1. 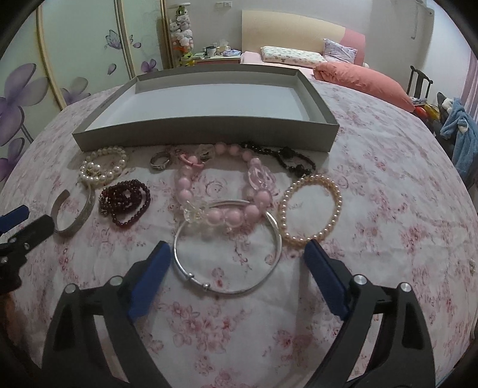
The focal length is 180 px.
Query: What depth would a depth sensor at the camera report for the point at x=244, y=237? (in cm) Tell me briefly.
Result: Somewhere near 12.1cm.
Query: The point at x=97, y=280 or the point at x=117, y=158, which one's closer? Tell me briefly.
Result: That would be the point at x=97, y=280.
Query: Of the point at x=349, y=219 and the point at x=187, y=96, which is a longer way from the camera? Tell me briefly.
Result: The point at x=187, y=96 is farther.
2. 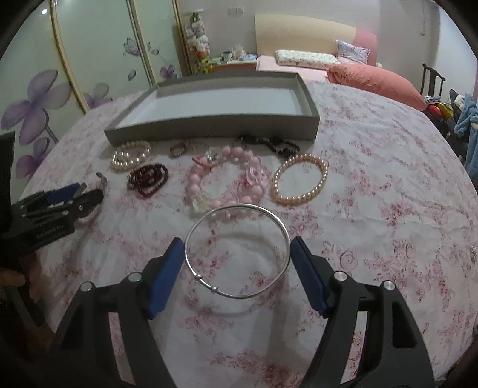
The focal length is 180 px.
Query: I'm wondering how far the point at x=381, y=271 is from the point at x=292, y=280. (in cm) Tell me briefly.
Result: ~7.8cm
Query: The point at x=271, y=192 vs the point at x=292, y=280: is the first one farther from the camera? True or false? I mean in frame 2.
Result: true
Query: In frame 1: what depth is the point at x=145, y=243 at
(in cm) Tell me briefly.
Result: It's about 11.7cm away.
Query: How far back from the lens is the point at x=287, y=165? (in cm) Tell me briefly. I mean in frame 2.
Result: 18.2cm or so.
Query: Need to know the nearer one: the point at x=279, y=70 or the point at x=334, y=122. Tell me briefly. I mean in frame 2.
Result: That's the point at x=334, y=122.
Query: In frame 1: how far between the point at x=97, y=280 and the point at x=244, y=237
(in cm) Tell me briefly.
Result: ~11.8cm
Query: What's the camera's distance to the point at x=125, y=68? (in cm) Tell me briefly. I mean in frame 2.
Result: Its depth is about 94.0cm.
